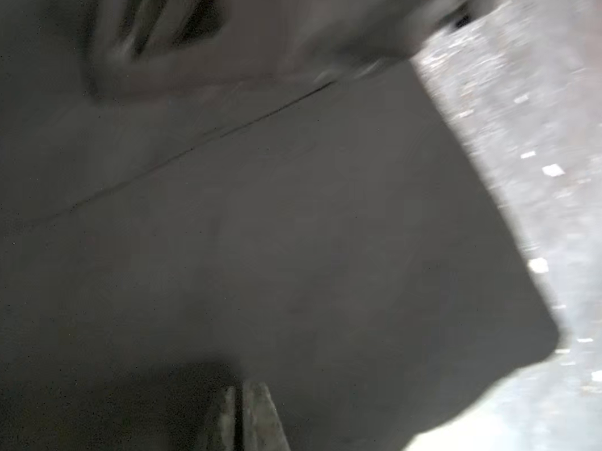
between the spot at pixel (491,371) and the spot at pixel (13,6) which is further from camera
Tell me briefly.
The spot at pixel (491,371).
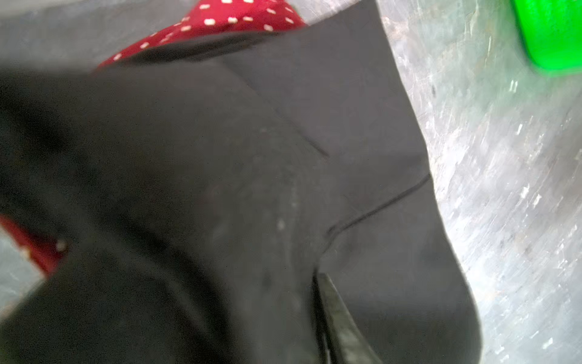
between the spot at pixel (499,277) and the spot at pixel (166,17) which is further from camera
Tell me briefly.
The spot at pixel (499,277).
